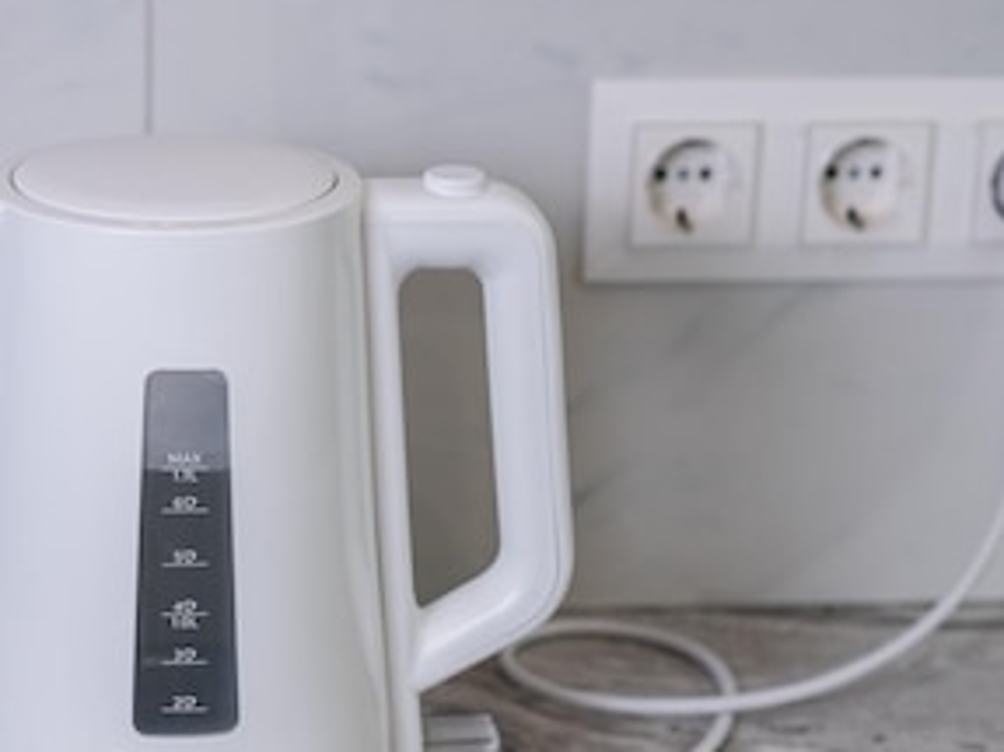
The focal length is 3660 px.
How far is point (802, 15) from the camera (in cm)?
132.0
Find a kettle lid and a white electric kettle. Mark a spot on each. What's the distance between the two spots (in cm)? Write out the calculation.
Kettle lid: pixel (176, 180), depth ≈ 113.2 cm
White electric kettle: pixel (211, 519), depth ≈ 111.2 cm
Offset across the image ≈ 10.5 cm
Depth offset = 113.2 − 111.2 = 2.0 cm
Total distance = √(offset across the image² + depth offset²) = √(10.5² + 2.0²) = 10.7 cm
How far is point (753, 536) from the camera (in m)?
1.385
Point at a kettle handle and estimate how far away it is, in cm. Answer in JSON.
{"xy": [519, 431], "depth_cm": 117.1}
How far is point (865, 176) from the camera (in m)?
1.340
